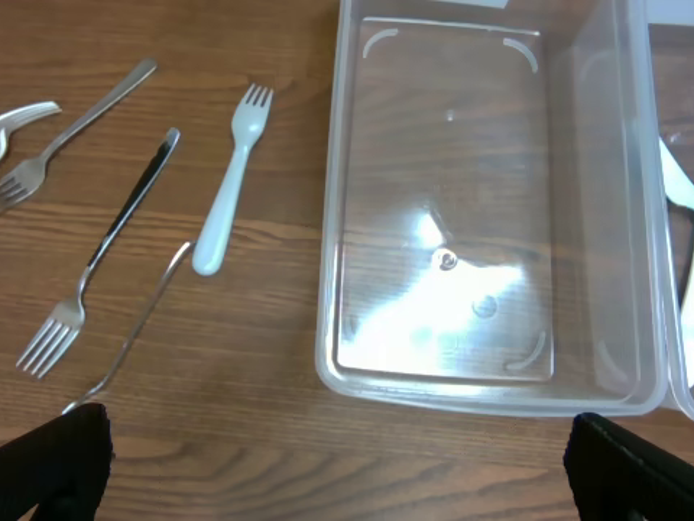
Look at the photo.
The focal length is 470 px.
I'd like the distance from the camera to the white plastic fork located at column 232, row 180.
approx. 14.1 inches
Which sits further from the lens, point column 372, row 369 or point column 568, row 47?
point column 568, row 47
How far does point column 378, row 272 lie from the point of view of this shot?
approx. 13.8 inches
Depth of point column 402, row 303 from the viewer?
approx. 13.6 inches
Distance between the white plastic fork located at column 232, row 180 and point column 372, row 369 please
approx. 6.9 inches
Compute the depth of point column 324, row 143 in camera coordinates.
approx. 14.7 inches
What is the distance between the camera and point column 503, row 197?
approx. 14.5 inches
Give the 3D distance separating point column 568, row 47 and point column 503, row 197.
approx. 6.0 inches
